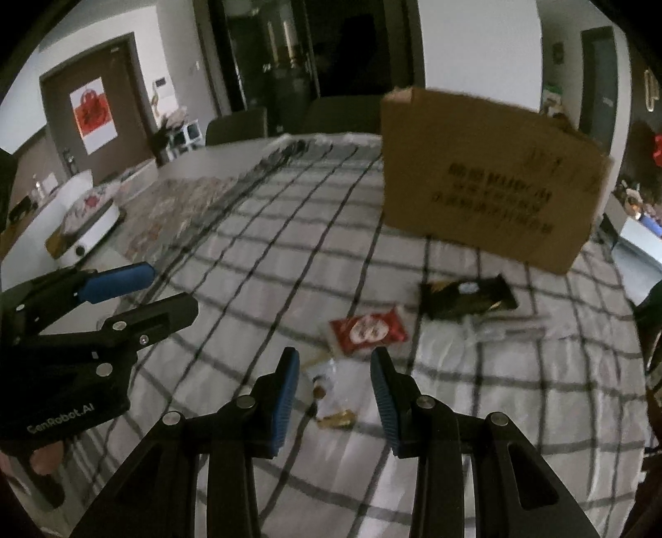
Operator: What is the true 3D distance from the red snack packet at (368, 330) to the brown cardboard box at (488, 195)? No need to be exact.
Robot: approx. 17 cm
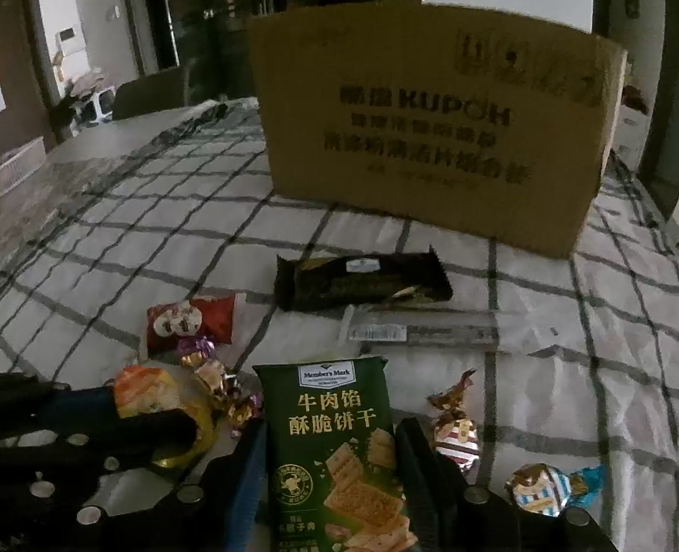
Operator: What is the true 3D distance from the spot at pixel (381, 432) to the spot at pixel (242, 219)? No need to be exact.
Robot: approx. 20 cm
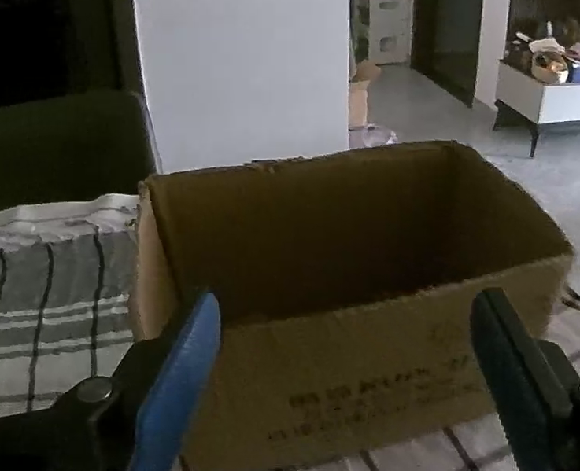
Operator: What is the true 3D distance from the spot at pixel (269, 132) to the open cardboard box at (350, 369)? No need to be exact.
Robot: approx. 125 cm
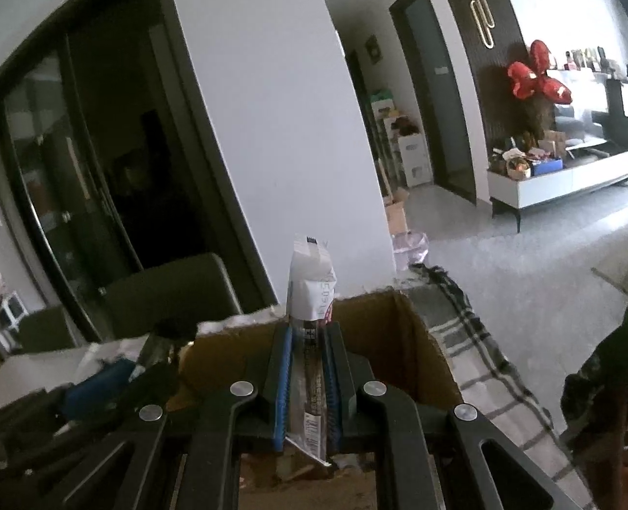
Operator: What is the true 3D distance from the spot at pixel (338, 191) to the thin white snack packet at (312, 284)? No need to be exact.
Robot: approx. 117 cm
